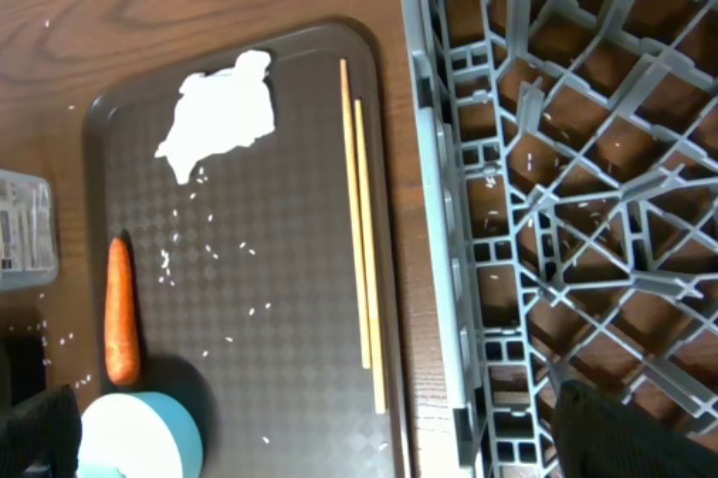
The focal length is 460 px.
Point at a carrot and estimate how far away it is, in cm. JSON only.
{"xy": [122, 349], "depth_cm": 41.9}
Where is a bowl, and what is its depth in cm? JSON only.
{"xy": [142, 447], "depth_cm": 41.8}
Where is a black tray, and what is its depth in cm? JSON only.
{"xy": [277, 387], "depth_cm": 38.4}
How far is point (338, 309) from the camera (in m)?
0.36
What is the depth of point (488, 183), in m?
0.32
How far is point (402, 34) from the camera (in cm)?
34.7
